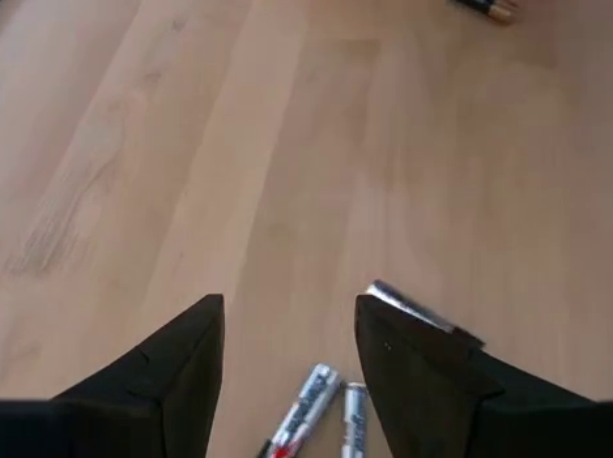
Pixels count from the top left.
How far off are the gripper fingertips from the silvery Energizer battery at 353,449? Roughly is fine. 87 millimeters.
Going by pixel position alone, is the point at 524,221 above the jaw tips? Yes.
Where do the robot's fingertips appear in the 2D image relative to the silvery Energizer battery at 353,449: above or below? Above.
